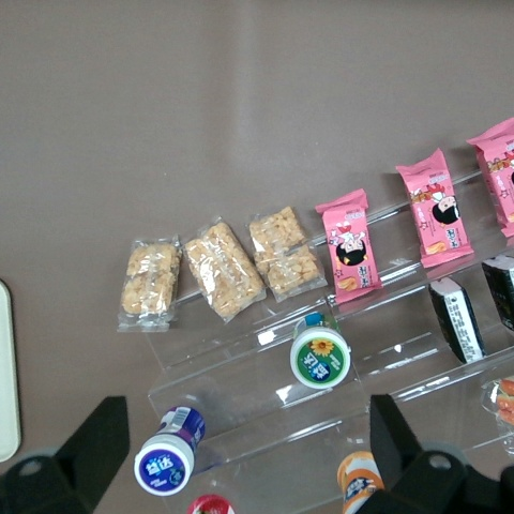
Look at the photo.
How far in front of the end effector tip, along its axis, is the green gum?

8.6in

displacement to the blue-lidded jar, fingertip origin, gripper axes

left by 3.8in, then down by 6.9in, then forward by 8.6in

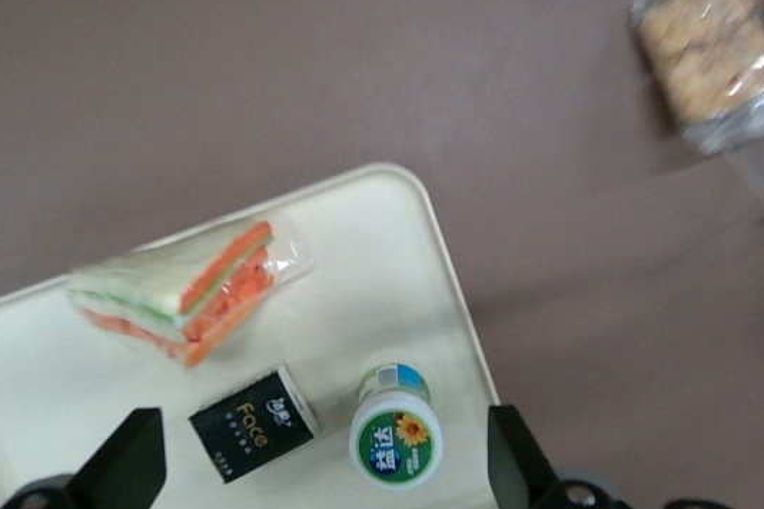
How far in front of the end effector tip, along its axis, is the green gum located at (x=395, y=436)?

5.9in

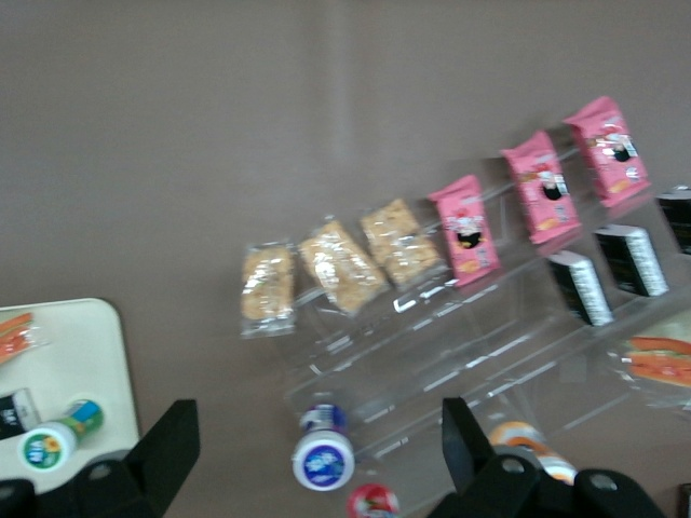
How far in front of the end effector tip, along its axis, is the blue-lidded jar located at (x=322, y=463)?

8.9in

